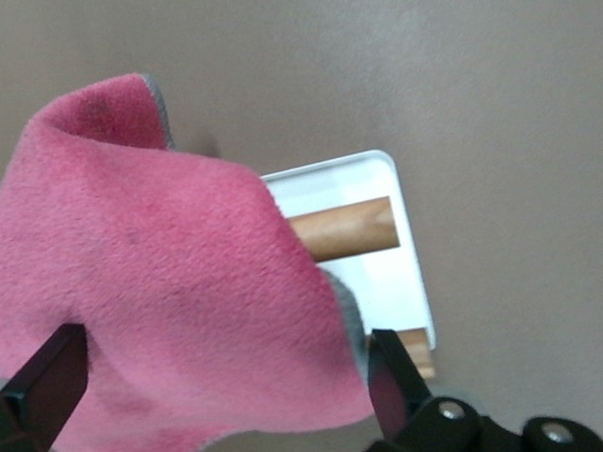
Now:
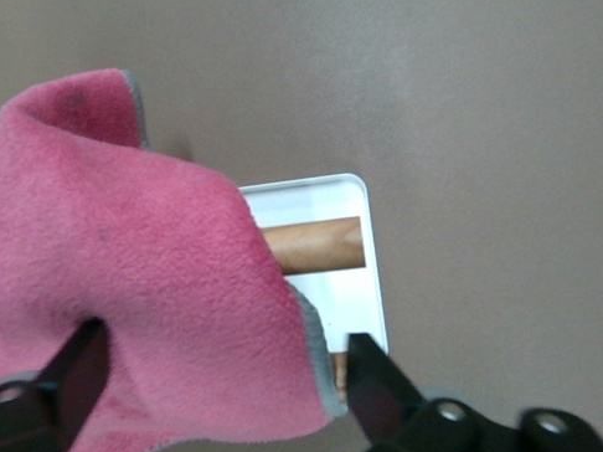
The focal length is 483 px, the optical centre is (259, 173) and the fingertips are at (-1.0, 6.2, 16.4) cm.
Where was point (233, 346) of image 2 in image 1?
[271, 338]
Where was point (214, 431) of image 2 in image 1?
[261, 422]
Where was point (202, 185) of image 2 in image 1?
[225, 180]
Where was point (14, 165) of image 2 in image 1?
[43, 177]
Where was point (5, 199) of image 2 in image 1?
[38, 210]
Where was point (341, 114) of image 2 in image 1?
[357, 87]
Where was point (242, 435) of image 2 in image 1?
[289, 424]
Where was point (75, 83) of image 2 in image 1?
[97, 92]
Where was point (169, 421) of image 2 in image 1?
[216, 416]
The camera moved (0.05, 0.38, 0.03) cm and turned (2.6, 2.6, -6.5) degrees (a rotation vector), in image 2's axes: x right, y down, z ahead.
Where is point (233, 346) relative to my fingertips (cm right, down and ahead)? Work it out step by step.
Match in image 1: (271, 338)
Lens distortion: small, but the point shifts too little to triangulate reliably
Estimated depth ≈ 13.2 cm
Right of the camera = (x - centre x) × depth / focal length = (233 - 259) × 13.2 / 483 = -0.7 cm
Down from the camera = (y - centre y) × depth / focal length = (346 - 173) × 13.2 / 483 = 4.7 cm
From the fingertips = (right, down, depth) - fingertips = (-0.7, 4.7, 13.2) - (-1.0, 6.2, 16.4) = (0.3, -1.5, -3.2) cm
Between the fingers? maybe
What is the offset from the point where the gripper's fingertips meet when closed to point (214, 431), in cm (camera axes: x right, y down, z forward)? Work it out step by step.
Match in image 1: (261, 422)
Lens distortion: small, but the point shifts too little to triangulate reliably
Estimated depth ≈ 15.1 cm
Right of the camera = (x - centre x) × depth / focal length = (214 - 259) × 15.1 / 483 = -1.4 cm
Down from the camera = (y - centre y) × depth / focal length = (431 - 173) × 15.1 / 483 = 8.1 cm
From the fingertips = (right, down, depth) - fingertips = (-1.4, 8.1, 15.1) - (-1.0, 6.2, 16.4) = (-0.4, 1.9, -1.3) cm
Between the fingers? no
